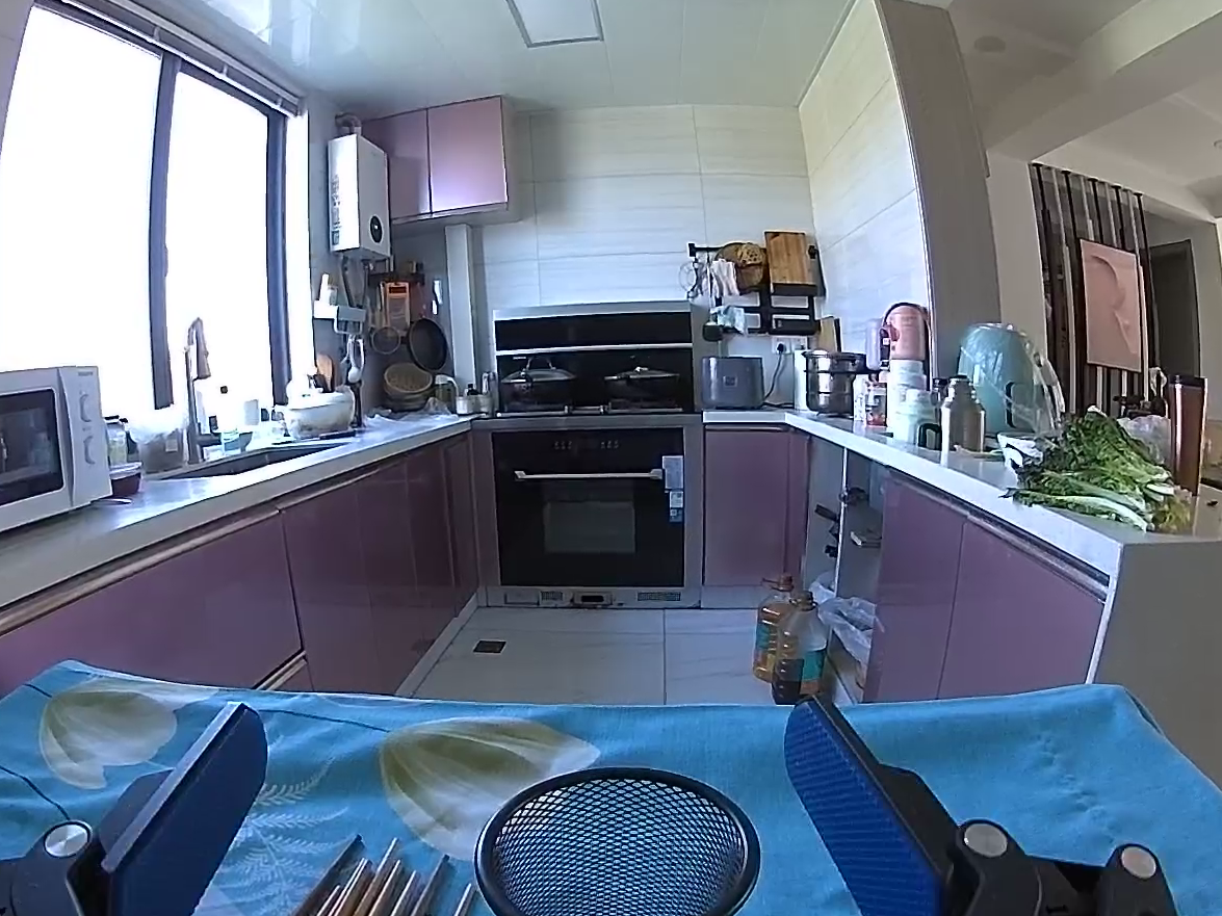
[request] is there a black oven here
[reply] yes
[request] Guess how far the worktop located at (1038, 779) is from the lens. If it isn't there, say none.
[reply] 0.9 feet
